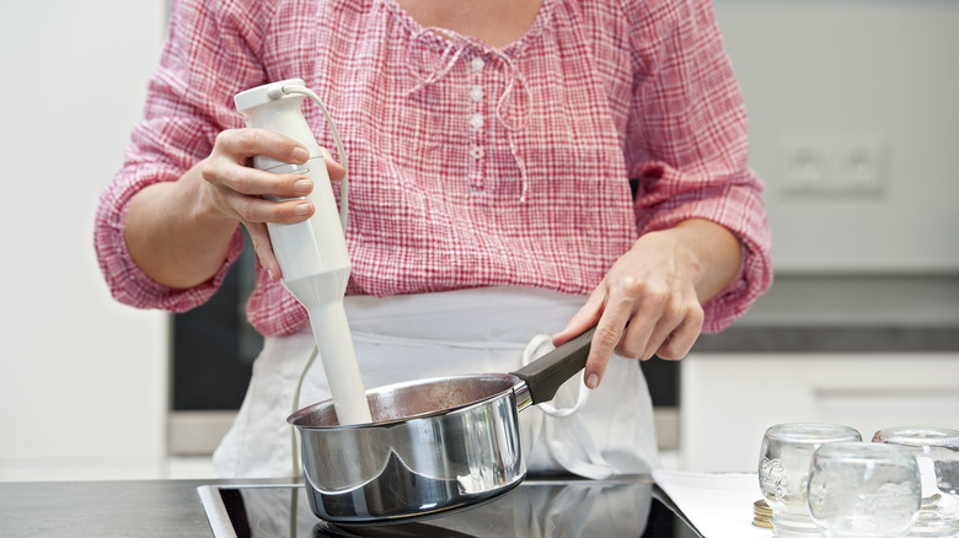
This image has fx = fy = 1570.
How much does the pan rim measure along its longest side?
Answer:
Somewhere around 0.18 m.
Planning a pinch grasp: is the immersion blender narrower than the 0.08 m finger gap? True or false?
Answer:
True
